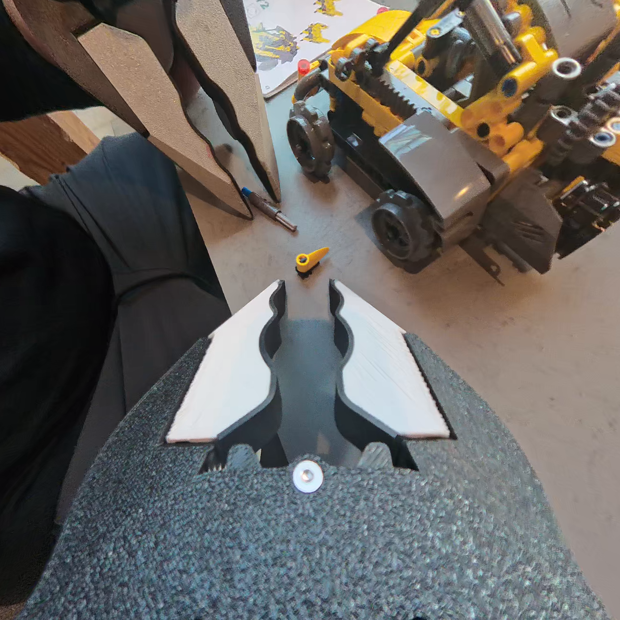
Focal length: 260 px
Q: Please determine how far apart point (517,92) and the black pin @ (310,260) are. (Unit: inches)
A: 4.0
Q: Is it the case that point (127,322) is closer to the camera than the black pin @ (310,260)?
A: No
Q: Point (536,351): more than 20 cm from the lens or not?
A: No
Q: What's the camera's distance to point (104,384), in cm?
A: 23.5
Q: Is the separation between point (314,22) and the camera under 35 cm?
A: Yes
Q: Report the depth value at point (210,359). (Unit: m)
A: 0.084
